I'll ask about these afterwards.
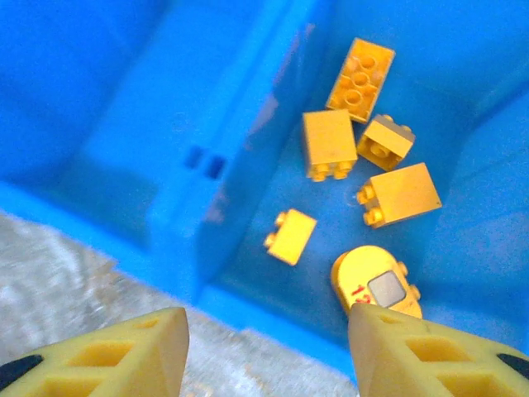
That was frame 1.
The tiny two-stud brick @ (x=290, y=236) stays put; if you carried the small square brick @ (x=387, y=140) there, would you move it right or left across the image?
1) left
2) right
1

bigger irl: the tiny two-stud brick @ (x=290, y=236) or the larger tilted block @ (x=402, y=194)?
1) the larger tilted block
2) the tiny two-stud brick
1

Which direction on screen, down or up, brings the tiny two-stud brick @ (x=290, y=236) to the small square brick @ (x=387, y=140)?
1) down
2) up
2

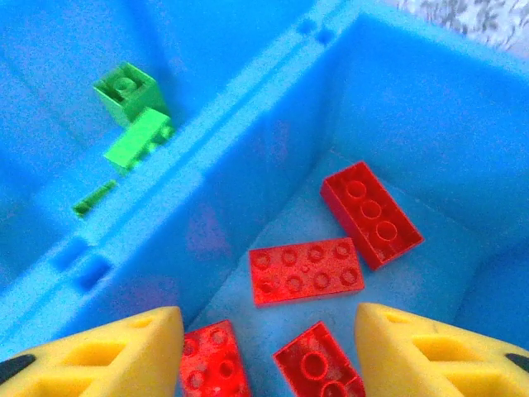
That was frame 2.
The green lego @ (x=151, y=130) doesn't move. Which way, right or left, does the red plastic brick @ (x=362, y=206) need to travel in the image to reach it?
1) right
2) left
2

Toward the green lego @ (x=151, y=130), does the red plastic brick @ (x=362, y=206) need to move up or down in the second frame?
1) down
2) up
2

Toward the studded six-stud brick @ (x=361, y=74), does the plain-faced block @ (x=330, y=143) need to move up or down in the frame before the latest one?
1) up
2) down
1

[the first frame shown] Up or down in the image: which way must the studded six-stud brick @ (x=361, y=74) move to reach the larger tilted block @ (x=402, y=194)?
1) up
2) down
2

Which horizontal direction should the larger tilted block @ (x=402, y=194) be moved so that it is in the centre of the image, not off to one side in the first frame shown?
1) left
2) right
1

